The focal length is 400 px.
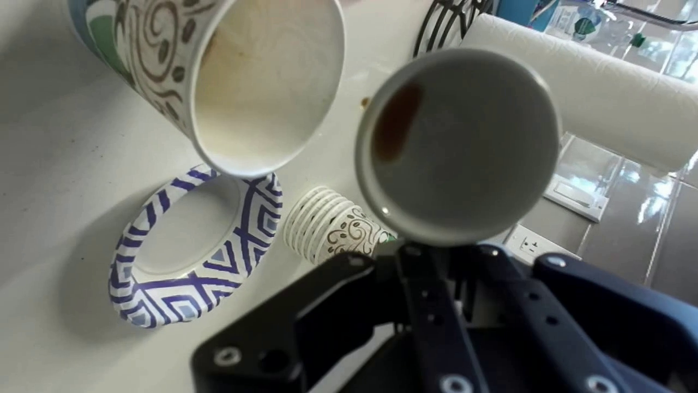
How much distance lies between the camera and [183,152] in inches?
11.33

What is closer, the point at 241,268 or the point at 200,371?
the point at 200,371

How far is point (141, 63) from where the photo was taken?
15.1 centimetres

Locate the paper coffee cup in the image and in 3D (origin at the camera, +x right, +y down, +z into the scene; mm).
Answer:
[163,52], at (-66, -51, 140)

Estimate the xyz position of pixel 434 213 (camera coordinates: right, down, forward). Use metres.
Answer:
(0.030, 0.006, 0.147)

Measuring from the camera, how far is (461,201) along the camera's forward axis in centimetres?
14.9

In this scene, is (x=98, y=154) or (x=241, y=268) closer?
(x=98, y=154)

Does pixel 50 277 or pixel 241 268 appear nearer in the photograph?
pixel 50 277

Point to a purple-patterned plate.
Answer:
[187, 229]

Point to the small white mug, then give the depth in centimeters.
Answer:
(458, 147), 14.8 centimeters

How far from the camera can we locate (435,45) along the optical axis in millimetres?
532

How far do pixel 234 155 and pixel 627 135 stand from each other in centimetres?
44.8

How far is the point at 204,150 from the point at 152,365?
1.076ft

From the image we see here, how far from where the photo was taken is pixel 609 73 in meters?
0.445

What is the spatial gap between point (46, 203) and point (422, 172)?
0.213 metres

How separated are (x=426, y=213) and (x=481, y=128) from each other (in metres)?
0.036

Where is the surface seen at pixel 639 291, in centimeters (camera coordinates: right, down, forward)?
(7.7, 2.5, 10.7)

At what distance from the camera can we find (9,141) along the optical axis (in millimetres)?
197

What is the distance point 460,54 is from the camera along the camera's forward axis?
12.5cm

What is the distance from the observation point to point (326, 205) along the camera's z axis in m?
0.452
